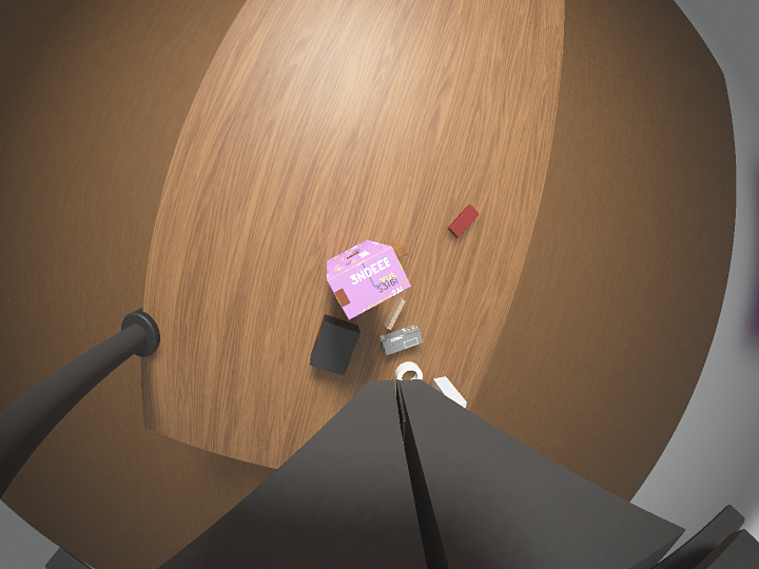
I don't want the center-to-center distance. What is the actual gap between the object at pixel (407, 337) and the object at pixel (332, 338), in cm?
4.5 cm
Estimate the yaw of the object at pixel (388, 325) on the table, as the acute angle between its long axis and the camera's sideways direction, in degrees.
63°
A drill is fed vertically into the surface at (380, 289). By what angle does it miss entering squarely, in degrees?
0°
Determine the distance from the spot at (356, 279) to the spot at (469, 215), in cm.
30.0 cm
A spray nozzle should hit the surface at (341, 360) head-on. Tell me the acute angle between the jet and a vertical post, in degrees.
0°
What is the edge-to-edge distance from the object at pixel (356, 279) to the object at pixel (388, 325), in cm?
6.6 cm
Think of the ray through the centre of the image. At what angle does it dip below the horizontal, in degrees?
76°
